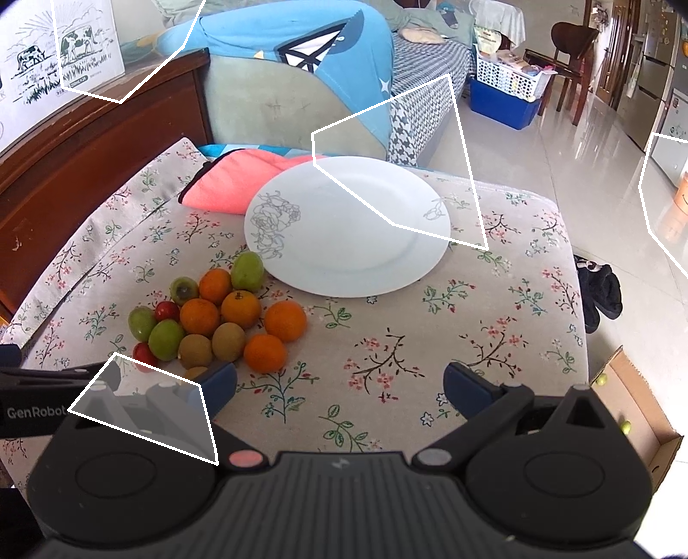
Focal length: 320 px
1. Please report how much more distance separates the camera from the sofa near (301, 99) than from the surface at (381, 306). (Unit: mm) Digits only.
150
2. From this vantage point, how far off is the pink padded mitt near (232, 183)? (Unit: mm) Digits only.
351
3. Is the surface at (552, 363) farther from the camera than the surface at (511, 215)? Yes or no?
No.
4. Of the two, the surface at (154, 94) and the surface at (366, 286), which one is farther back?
surface at (154, 94)
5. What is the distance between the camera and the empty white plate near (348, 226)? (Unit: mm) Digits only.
318
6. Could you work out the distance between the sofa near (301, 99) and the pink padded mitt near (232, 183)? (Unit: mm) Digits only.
179
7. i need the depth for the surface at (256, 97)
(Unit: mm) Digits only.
431
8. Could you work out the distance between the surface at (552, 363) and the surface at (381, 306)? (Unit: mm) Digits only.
158
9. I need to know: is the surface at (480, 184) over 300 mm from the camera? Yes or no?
Yes.
